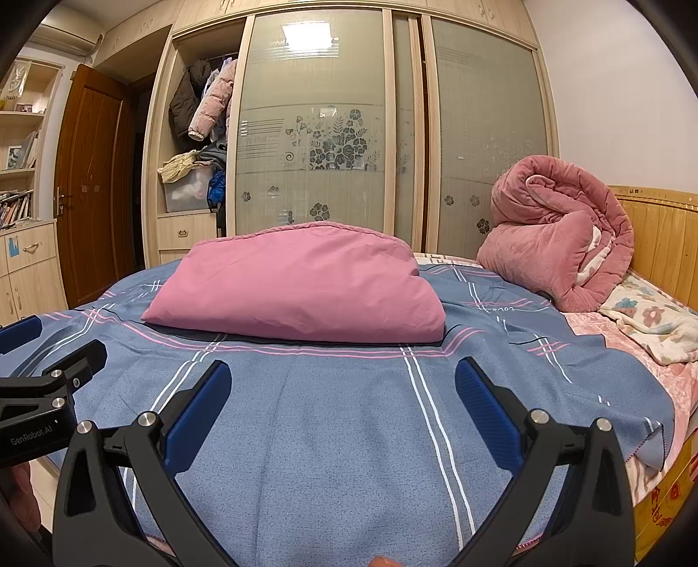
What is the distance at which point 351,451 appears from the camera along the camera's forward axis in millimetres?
219

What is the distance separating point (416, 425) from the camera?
9.95 inches

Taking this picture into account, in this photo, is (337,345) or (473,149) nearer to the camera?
(337,345)

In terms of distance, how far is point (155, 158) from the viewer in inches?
45.62

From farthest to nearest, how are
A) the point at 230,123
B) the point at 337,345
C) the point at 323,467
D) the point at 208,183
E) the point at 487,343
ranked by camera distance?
the point at 208,183
the point at 230,123
the point at 337,345
the point at 487,343
the point at 323,467

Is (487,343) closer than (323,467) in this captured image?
No

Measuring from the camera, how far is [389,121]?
110.2cm

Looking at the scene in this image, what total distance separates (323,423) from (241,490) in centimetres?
11.6

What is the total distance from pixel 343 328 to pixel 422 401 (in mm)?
169

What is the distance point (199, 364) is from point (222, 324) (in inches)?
3.55

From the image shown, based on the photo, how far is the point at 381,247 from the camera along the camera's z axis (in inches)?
22.18

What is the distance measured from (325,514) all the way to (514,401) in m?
0.176

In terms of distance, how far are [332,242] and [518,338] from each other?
40.5 cm

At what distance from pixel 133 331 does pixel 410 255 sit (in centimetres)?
58.3

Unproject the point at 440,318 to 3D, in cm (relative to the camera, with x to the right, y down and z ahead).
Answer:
(16.0, 5.6, 42.8)

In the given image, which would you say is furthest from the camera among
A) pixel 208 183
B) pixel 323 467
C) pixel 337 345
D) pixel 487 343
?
pixel 208 183

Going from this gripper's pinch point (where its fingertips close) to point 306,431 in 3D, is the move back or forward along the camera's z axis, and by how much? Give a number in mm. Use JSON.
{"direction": "forward", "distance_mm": 113}

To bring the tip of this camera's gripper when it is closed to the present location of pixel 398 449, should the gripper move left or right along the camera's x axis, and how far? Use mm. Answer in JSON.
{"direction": "right", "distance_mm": 51}

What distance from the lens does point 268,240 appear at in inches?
22.02

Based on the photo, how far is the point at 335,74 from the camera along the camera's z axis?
1.029 metres

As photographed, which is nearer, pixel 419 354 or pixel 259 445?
pixel 259 445

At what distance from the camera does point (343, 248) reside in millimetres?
526

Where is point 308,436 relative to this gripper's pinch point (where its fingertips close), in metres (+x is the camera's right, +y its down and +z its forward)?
(-0.038, 0.115, 0.107)

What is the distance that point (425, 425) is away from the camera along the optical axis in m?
0.251

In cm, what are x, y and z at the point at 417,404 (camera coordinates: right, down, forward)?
(8.6, 14.1, 28.7)

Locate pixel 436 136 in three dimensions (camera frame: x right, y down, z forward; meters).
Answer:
(0.447, -0.726, 1.117)

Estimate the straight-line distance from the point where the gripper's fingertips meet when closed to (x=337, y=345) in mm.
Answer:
305
